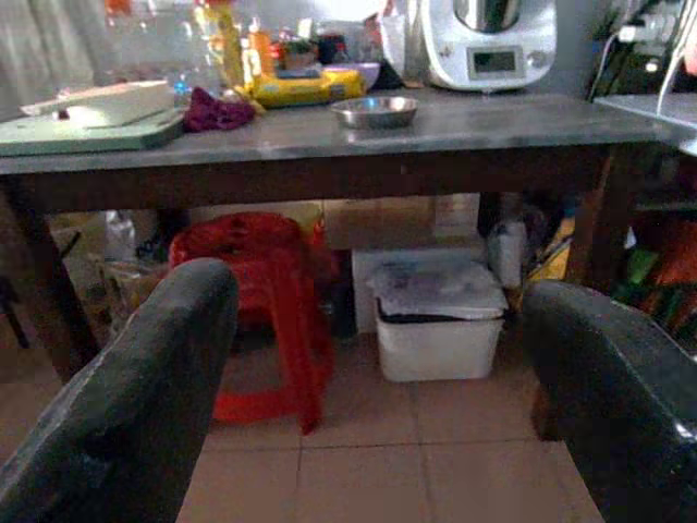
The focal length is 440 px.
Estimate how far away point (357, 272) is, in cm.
124.6
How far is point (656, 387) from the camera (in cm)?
6.2
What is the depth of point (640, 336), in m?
0.072
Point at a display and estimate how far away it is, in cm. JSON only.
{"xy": [496, 62], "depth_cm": 94.7}
